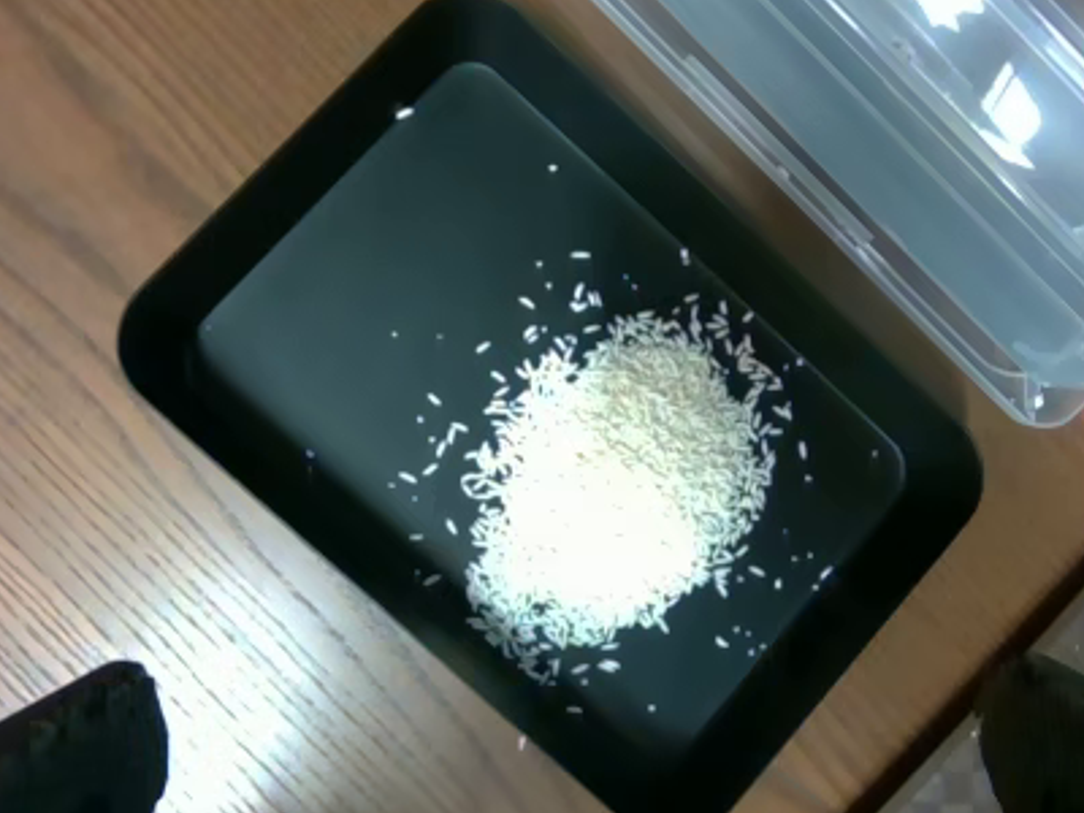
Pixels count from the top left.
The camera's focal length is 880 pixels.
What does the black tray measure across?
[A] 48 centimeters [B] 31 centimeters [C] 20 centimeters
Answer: C
